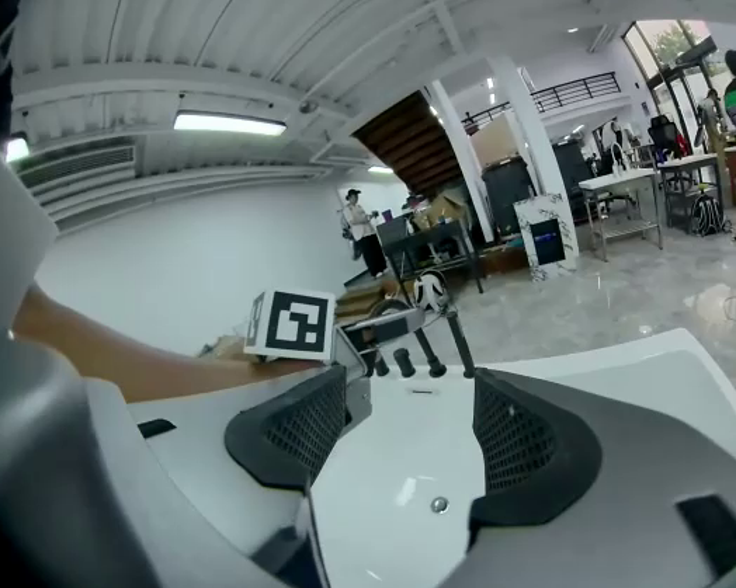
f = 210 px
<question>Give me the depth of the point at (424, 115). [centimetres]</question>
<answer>The depth is 250.4 cm.</answer>
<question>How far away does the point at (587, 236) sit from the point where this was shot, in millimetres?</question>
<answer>1654 mm or so.</answer>
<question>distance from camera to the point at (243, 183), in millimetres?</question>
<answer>It's about 2716 mm away.</answer>
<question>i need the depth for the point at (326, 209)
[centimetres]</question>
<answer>408.7 cm.</answer>
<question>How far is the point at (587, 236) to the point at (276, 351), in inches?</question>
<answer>Around 122.5 in.</answer>
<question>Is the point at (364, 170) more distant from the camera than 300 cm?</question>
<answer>Yep</answer>
